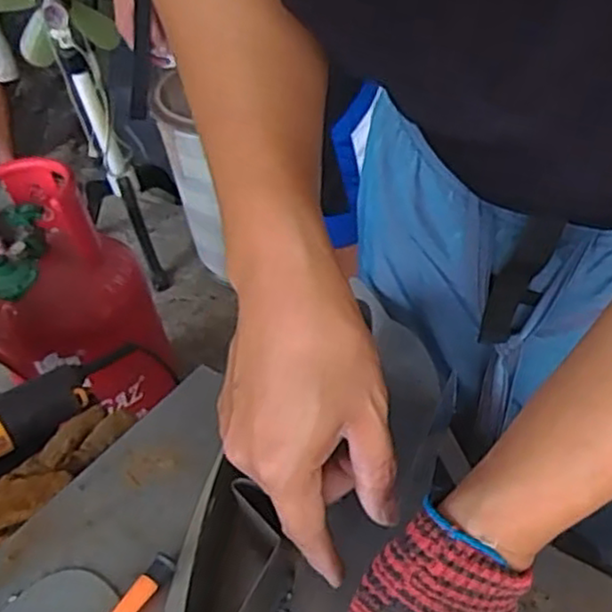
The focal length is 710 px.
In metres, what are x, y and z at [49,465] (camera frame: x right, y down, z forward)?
(-0.253, 0.161, 0.706)

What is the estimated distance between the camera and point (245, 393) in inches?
13.07

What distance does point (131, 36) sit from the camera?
1078 mm

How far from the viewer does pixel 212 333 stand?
1.761m

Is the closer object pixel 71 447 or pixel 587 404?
pixel 587 404

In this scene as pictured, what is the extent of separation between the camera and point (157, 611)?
412 millimetres

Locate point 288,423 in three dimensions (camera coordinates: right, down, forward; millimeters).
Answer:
(-7, 54, 315)

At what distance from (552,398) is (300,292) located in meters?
0.123

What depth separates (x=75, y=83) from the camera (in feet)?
5.767

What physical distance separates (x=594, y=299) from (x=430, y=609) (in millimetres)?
265

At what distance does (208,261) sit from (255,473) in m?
1.622

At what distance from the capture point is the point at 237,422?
13.12 inches

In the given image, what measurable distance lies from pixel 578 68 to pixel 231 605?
33.2 centimetres

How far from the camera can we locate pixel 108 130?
1832mm

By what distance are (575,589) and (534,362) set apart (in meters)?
0.179

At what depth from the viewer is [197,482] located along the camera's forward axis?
48.0 centimetres

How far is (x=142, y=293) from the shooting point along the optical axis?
4.496 ft

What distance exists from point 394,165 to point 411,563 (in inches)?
13.49

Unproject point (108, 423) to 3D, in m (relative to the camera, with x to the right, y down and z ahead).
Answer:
(-0.204, 0.125, 0.737)

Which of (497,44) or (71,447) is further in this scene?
(71,447)
